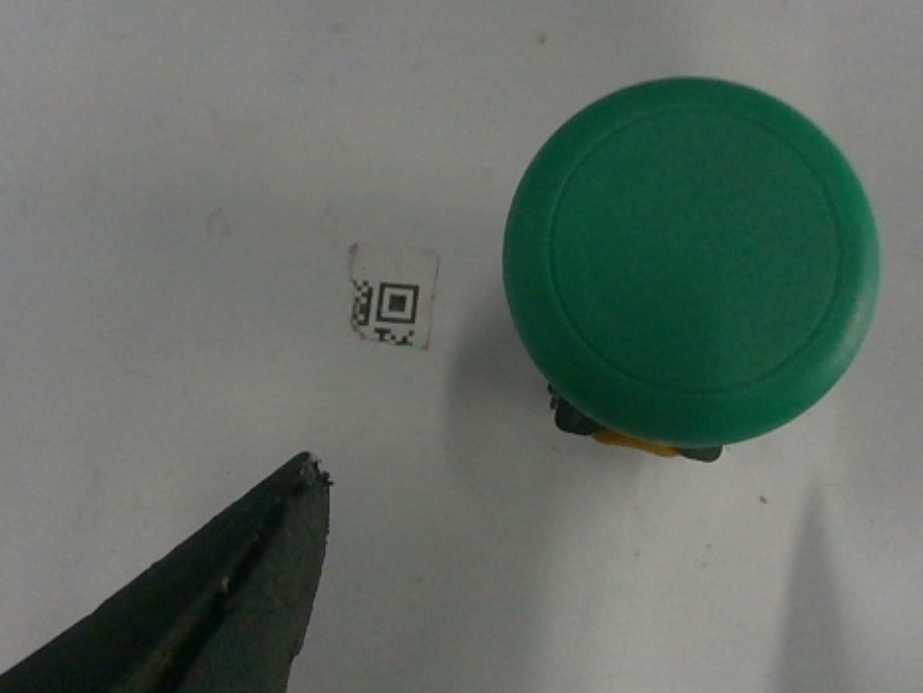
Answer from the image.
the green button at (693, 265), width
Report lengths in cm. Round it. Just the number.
4
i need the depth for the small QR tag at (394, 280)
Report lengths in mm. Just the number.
158
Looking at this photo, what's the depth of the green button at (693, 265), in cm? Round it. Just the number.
9
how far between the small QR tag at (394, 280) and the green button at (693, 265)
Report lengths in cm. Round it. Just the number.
9
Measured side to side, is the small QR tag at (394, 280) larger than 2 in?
no
